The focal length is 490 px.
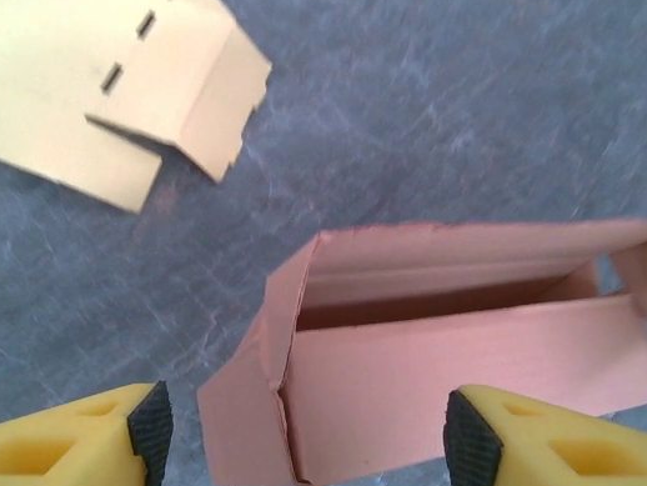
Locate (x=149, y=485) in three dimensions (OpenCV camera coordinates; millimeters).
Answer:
(-30, 42, 84)

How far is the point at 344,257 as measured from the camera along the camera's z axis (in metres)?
0.132

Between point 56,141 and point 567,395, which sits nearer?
point 567,395

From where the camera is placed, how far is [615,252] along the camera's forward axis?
0.193m

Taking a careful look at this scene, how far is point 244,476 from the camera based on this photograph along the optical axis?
16.1 cm

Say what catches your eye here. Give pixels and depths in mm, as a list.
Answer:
- tan blank (59, 50): 262 mm

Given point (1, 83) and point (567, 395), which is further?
point (1, 83)

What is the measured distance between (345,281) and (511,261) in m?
0.061

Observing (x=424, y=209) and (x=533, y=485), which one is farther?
(x=424, y=209)

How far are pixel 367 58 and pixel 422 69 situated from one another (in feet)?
0.142

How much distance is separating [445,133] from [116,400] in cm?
30.9

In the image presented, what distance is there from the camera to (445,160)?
1.104 ft

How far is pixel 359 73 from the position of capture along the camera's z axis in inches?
13.79

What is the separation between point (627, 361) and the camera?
18.1 centimetres

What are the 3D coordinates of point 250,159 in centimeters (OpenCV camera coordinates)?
(-4.5, -5.1, 29.9)

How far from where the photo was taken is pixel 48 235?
0.820 ft

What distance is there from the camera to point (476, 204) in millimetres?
328

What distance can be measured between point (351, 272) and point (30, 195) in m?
0.201
